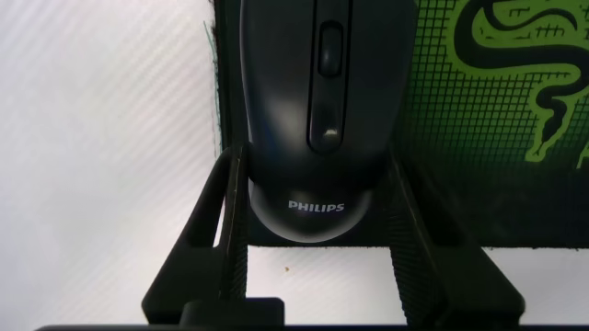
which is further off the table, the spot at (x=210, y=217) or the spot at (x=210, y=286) The spot at (x=210, y=286)
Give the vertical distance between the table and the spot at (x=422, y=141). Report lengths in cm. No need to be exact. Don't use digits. Zero centimetres
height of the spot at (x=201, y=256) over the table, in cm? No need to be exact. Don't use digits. Eight centimetres
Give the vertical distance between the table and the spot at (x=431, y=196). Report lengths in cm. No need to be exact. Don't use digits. Six centimetres
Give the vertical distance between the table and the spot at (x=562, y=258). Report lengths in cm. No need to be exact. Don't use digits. Zero centimetres
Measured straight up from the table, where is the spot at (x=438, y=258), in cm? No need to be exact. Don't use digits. Eight centimetres
